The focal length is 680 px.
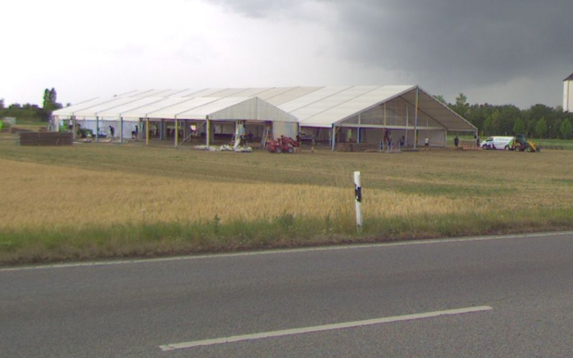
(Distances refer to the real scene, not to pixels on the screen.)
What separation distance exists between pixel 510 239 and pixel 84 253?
19.8 feet

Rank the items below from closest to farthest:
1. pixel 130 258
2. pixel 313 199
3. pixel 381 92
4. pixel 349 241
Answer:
pixel 130 258 < pixel 349 241 < pixel 313 199 < pixel 381 92

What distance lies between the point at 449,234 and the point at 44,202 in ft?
28.5

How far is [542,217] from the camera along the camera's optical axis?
41.0 ft

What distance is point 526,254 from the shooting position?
346 inches

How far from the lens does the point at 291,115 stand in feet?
245

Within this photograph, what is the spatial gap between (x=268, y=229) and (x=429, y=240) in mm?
2410

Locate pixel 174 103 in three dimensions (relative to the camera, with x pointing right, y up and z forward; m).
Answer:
(-11.51, 7.60, 72.93)

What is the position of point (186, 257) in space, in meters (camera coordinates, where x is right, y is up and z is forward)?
(-1.22, -0.93, 8.75)

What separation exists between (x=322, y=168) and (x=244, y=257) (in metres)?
30.0

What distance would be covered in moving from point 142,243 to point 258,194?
8.42 m

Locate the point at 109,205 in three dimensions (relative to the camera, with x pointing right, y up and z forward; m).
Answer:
(-3.68, -0.50, 14.94)

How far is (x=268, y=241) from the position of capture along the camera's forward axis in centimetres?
986

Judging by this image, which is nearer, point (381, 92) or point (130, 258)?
point (130, 258)

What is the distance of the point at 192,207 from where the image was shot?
601 inches

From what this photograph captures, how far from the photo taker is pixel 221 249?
30.7 feet

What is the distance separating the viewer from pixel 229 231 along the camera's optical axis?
10.2m

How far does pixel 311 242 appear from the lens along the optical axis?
32.4 feet

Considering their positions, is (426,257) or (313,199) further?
(313,199)

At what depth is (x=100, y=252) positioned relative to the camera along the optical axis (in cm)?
900

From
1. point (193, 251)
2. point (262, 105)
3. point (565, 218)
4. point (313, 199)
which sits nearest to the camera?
point (193, 251)

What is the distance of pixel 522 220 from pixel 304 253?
5.24 m

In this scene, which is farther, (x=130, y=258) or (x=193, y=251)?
(x=193, y=251)
